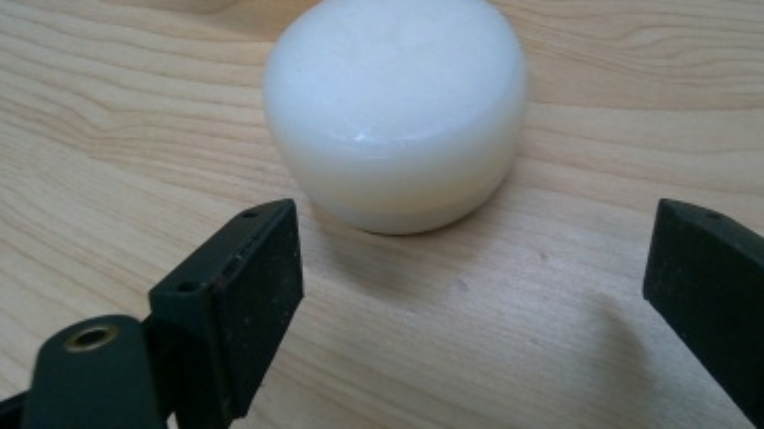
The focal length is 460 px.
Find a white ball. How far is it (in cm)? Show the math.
Location: (396, 70)
Endpoints: (265, 107), (523, 107)
Size in the image = 523 − 265 = 258 px
Real size ≈ 6.0 cm
Depth = focal length × real size / size in the image = 460 × 6.0 / 258 = 10.7 cm
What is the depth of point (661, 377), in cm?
10.2
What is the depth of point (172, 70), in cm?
16.5
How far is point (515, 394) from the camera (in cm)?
10.2
